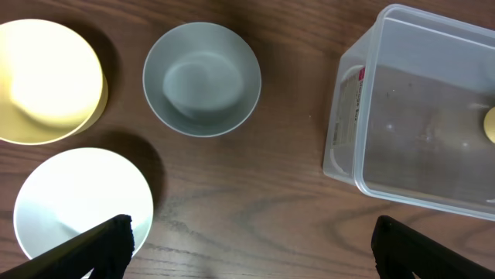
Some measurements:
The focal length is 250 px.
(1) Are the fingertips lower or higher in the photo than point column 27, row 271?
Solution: higher
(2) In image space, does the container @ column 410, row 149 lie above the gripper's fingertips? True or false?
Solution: true
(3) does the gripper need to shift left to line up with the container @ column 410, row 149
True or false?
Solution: false
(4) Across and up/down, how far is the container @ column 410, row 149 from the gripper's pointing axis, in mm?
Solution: 219 to the right and 89 down
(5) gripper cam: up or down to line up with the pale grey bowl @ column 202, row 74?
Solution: up
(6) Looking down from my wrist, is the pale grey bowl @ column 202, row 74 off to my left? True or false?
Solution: true
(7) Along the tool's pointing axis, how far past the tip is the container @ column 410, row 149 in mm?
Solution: 227
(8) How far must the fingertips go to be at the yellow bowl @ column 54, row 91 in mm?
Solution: 294
